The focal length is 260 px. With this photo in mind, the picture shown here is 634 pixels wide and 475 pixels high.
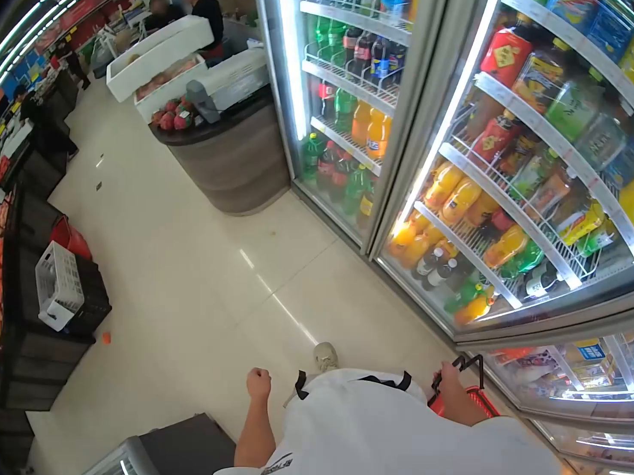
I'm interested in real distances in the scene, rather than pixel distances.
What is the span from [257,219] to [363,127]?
950 millimetres

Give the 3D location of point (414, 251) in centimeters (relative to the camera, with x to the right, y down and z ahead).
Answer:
(44.8, 6.2, 115.8)

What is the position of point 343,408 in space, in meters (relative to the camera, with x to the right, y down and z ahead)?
(0.037, 0.274, 0.358)

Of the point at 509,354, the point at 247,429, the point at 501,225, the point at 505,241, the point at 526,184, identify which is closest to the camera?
the point at 247,429

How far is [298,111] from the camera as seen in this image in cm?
115.3

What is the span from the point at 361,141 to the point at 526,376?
4.956 ft

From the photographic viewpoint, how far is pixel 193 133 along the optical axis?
3.425 feet

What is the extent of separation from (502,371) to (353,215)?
1.233m

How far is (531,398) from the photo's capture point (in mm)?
822

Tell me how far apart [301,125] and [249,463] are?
1.330 metres

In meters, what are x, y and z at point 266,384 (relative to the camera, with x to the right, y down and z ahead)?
(-0.145, 0.395, 0.625)

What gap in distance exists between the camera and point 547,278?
706 mm

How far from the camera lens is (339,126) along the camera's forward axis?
1153 mm

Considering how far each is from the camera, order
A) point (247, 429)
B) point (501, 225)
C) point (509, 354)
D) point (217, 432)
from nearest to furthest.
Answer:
1. point (247, 429)
2. point (501, 225)
3. point (509, 354)
4. point (217, 432)

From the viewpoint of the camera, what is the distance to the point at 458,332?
112.6 cm

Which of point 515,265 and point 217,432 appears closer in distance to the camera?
point 515,265

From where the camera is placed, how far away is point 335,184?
4.544 feet

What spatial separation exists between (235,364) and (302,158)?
1.264 metres

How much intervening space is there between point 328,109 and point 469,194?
75.7 cm

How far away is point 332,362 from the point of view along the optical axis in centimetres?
126.8

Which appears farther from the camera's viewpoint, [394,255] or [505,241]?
[394,255]

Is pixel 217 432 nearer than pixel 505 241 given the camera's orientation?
No

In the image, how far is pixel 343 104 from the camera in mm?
1039
